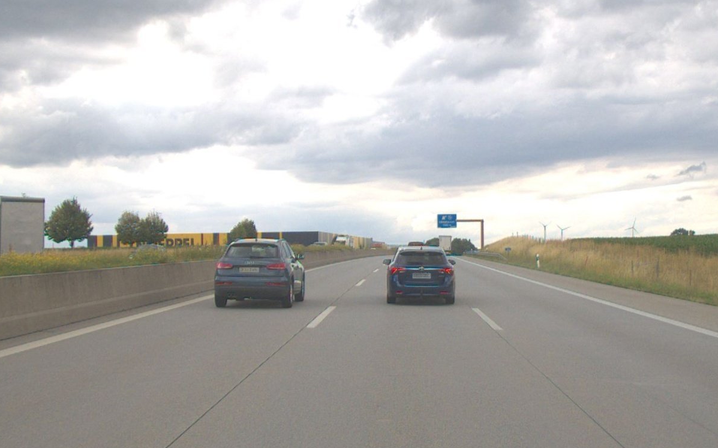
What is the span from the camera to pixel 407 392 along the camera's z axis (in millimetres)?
9972

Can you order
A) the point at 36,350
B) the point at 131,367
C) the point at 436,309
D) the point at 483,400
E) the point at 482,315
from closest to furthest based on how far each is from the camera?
the point at 483,400, the point at 131,367, the point at 36,350, the point at 482,315, the point at 436,309

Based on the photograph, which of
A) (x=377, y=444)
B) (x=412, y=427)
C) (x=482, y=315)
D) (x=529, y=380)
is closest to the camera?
(x=377, y=444)

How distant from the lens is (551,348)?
46.3 feet

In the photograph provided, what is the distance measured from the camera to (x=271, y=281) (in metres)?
20.5

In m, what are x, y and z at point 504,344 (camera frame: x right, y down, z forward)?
(2.25, 1.78, 14.83)

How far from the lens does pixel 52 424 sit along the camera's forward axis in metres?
8.23

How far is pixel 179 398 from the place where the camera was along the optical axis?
9.60 m

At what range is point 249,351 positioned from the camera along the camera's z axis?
539 inches

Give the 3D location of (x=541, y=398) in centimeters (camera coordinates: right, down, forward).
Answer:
(181, 166, 952)

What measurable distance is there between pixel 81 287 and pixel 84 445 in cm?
1217

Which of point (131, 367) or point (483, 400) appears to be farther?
point (131, 367)

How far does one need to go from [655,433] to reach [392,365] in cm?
494

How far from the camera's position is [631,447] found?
7.30 metres

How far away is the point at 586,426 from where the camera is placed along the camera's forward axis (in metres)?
8.09

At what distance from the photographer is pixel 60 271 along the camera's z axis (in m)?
18.6

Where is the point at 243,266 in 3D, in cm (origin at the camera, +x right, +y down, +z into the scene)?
(-241, 86, 2051)

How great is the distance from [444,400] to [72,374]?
4.51m

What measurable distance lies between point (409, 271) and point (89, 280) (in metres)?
7.21

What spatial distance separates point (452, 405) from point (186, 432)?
8.72 ft

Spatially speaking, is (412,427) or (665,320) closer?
(412,427)

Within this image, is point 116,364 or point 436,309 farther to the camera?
point 436,309

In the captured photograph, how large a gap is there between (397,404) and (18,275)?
393 inches
